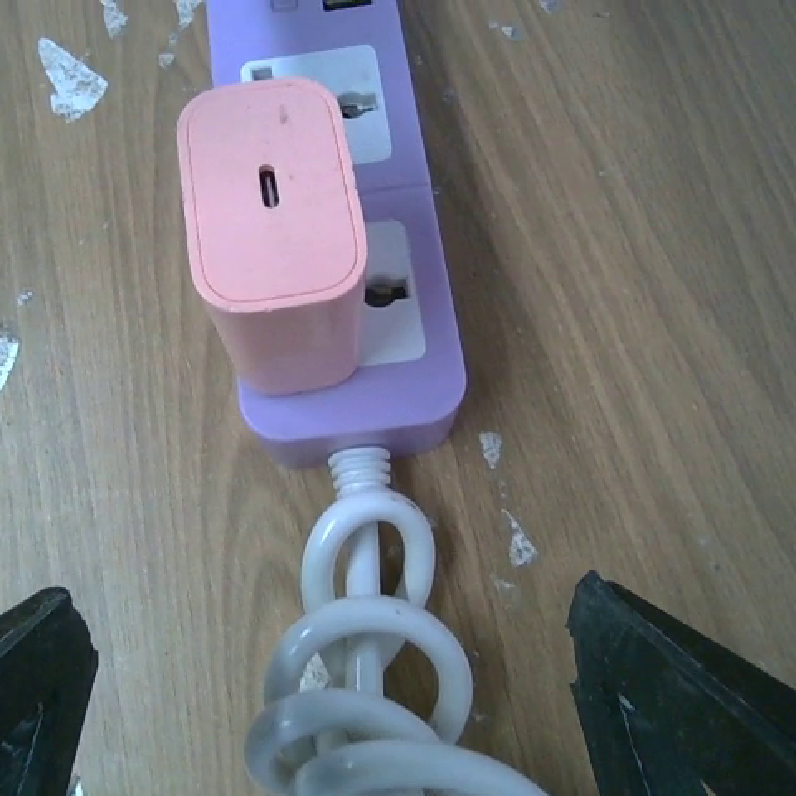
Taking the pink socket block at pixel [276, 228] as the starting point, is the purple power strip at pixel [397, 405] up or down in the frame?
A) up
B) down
B
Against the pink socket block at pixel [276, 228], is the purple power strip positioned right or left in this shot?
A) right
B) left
A
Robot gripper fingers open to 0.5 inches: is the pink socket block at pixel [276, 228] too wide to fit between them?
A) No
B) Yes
B
